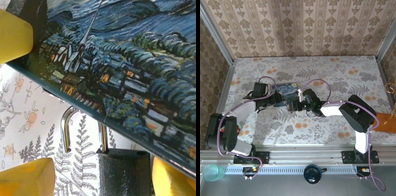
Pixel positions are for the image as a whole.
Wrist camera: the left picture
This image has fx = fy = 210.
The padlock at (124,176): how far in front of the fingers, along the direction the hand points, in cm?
1.7 centimeters
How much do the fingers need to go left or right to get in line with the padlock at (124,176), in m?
right 0.012 meters
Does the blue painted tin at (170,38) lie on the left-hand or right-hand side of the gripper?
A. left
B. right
B
